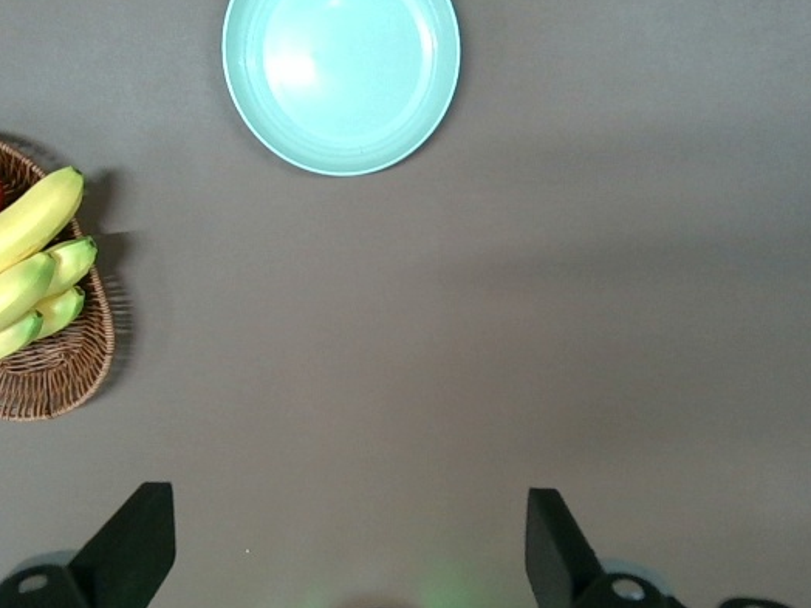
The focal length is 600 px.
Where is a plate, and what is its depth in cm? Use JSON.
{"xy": [341, 33], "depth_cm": 51.4}
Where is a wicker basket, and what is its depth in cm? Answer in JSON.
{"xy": [48, 378], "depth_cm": 59.4}
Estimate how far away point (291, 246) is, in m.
0.57
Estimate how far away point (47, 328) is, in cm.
53.2
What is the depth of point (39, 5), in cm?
50.6
